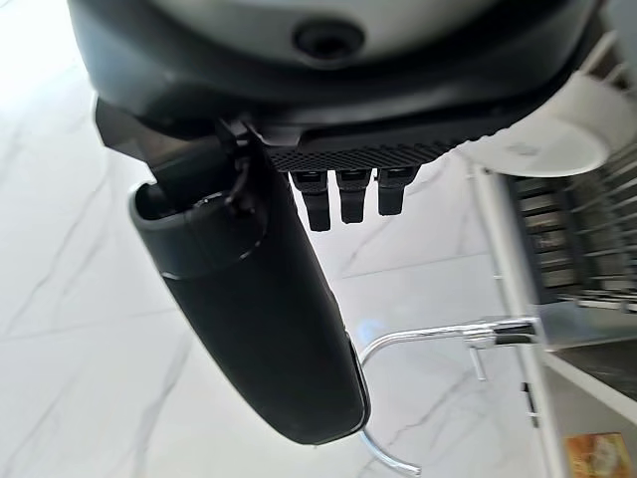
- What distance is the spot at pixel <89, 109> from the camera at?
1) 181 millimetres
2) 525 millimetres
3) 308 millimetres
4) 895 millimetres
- 4) 895 millimetres
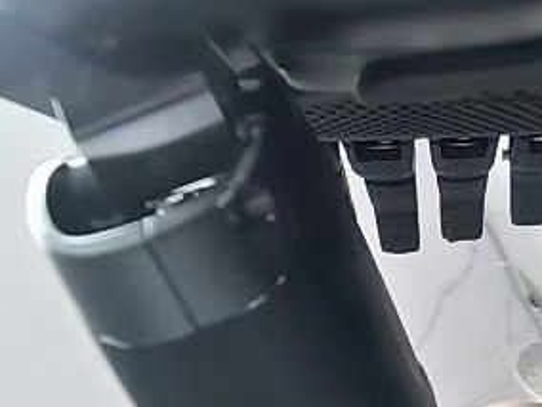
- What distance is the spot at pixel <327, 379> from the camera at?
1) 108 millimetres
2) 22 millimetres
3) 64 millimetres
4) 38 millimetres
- 3) 64 millimetres
